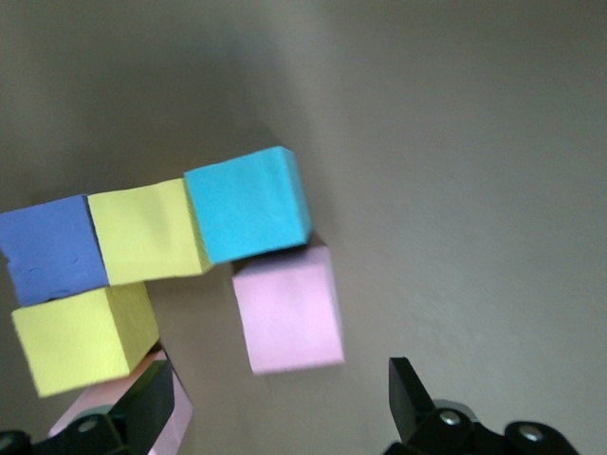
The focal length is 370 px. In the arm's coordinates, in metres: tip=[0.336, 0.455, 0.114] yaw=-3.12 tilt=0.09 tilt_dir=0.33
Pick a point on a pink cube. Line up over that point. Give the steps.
Pink cube: pixel (289, 307)
Going straight down, the gripper lands at: (296, 312)
Offset right in the picture ≈ -0.004 m
Offset up in the picture ≈ 0.003 m
Picture right, in the arm's axes = (cos(yaw), sin(yaw)) = (cos(-3.12), sin(-3.12)) = (-1.000, -0.022)
Picture up, in the arm's axes = (-sin(yaw), cos(yaw)) = (0.022, -1.000)
Move = offset right * picture right + offset up * picture up = -0.004 * (-1.000, -0.022) + 0.003 * (0.022, -1.000) = (0.004, -0.003) m
Target = tip + move = (0.336, 0.455) + (0.004, -0.003) = (0.340, 0.452) m
Distance to move = sqrt(0.004^2 + (-0.003)^2) = 0.005 m
Lined up to begin with (within 0.02 m)? 0.005 < 0.02, so yes
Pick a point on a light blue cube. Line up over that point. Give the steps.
Light blue cube: pixel (248, 203)
Going straight down, the gripper lands at: (296, 312)
Offset right in the picture ≈ -0.027 m
Offset up in the picture ≈ 0.068 m
Picture right, in the arm's axes = (cos(yaw), sin(yaw)) = (cos(-3.12), sin(-3.12)) = (-1.000, -0.022)
Picture up, in the arm's axes = (-sin(yaw), cos(yaw)) = (0.022, -1.000)
Move = offset right * picture right + offset up * picture up = -0.027 * (-1.000, -0.022) + 0.068 * (0.022, -1.000) = (0.028, -0.067) m
Target = tip + move = (0.336, 0.455) + (0.028, -0.067) = (0.364, 0.388) m
Distance to move = sqrt(0.028^2 + (-0.067)^2) = 0.073 m
Lined up to begin with (within 0.02 m)? 0.073 >= 0.02, so no
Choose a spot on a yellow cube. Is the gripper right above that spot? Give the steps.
Yellow cube: pixel (150, 230)
Going straight down, the gripper lands at: (296, 312)
Offset right in the picture ≈ -0.087 m
Offset up in the picture ≈ 0.051 m
Picture right, in the arm's axes = (cos(yaw), sin(yaw)) = (cos(-3.12), sin(-3.12)) = (-1.000, -0.022)
Picture up, in the arm's axes = (-sin(yaw), cos(yaw)) = (0.022, -1.000)
Move = offset right * picture right + offset up * picture up = -0.087 * (-1.000, -0.022) + 0.051 * (0.022, -1.000) = (0.088, -0.049) m
Target = tip + move = (0.336, 0.455) + (0.088, -0.049) = (0.424, 0.406) m
Distance to move = sqrt(0.088^2 + (-0.049)^2) = 0.101 m
Lined up (within 0.02 m)? 0.101 >= 0.02, so no
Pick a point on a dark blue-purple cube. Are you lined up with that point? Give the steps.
Dark blue-purple cube: pixel (52, 248)
Going straight down, the gripper lands at: (296, 312)
Offset right in the picture ≈ -0.150 m
Offset up in the picture ≈ 0.040 m
Picture right, in the arm's axes = (cos(yaw), sin(yaw)) = (cos(-3.12), sin(-3.12)) = (-1.000, -0.022)
Picture up, in the arm's axes = (-sin(yaw), cos(yaw)) = (0.022, -1.000)
Move = offset right * picture right + offset up * picture up = -0.150 * (-1.000, -0.022) + 0.040 * (0.022, -1.000) = (0.151, -0.037) m
Target = tip + move = (0.336, 0.455) + (0.151, -0.037) = (0.487, 0.418) m
Distance to move = sqrt(0.151^2 + (-0.037)^2) = 0.155 m
Lined up (within 0.02 m)? 0.155 >= 0.02, so no
